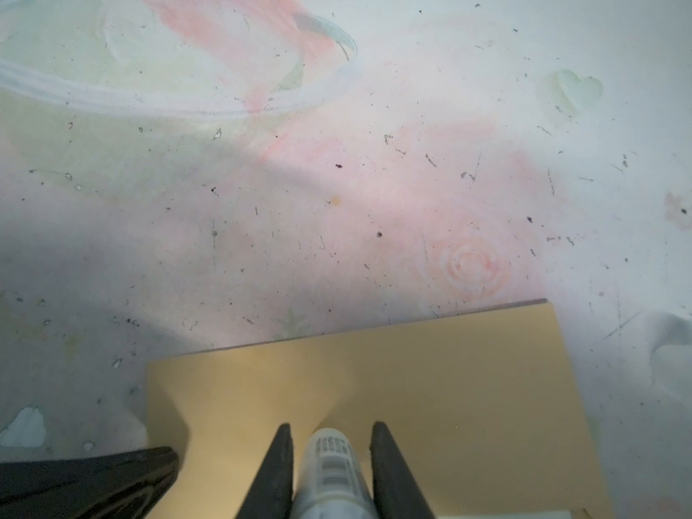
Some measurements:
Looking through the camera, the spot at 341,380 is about 0.15 meters away.
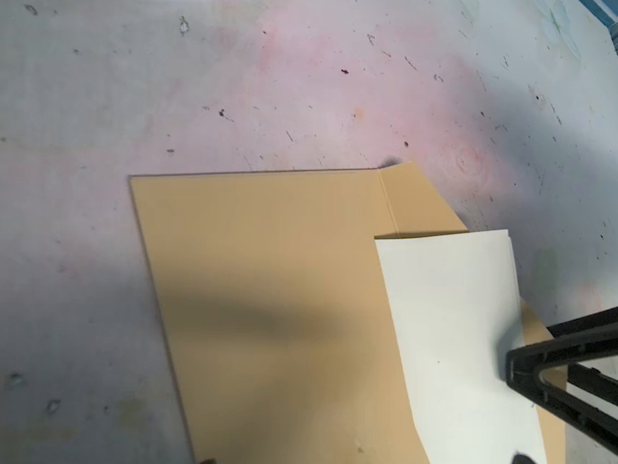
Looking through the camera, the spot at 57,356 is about 0.11 meters away.
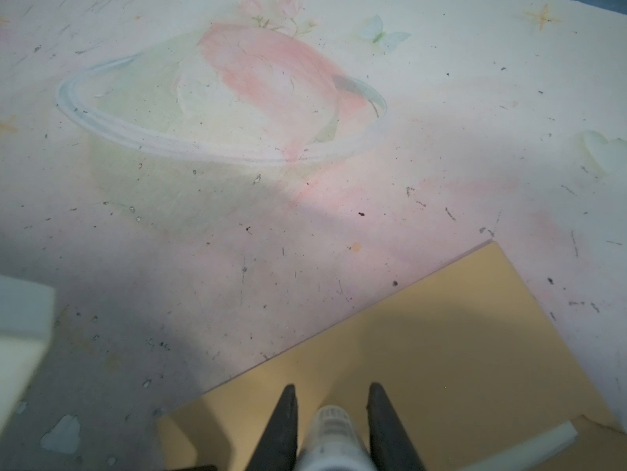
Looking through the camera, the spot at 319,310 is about 0.16 meters away.
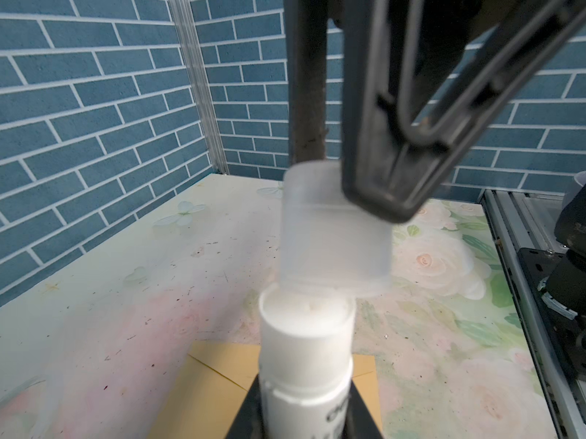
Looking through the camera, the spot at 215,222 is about 0.54 meters away.
